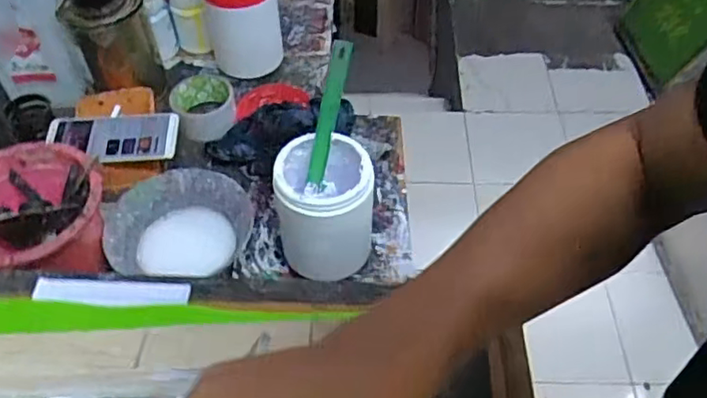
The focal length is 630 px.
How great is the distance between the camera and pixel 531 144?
2.020 metres

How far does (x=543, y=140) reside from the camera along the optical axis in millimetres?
2046

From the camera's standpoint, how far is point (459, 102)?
208.3cm

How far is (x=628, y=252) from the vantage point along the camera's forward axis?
0.376 m

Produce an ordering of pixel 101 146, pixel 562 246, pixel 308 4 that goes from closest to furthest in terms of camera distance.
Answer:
pixel 562 246
pixel 101 146
pixel 308 4

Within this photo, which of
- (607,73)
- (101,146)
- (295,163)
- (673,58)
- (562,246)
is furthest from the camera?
(607,73)

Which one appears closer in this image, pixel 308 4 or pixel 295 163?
pixel 295 163

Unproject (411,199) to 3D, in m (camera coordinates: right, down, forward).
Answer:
(0.170, 0.001, 1.847)

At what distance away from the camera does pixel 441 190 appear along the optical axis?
73.57 inches

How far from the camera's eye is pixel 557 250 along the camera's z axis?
1.133ft

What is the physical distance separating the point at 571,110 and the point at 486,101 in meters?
0.284

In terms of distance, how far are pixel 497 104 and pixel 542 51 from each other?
0.885ft

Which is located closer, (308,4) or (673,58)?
(308,4)

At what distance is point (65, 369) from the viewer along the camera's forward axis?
0.389 meters

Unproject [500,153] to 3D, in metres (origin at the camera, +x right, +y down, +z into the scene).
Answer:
(0.460, -0.142, 1.968)

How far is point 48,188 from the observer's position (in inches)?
27.02

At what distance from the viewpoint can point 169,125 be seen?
770 millimetres

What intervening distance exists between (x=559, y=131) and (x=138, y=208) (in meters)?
1.660

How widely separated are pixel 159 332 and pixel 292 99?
534 mm

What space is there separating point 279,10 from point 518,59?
1268 millimetres

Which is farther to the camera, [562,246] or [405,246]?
[405,246]

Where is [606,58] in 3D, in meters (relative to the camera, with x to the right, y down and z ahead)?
(0.837, -0.464, 2.087)
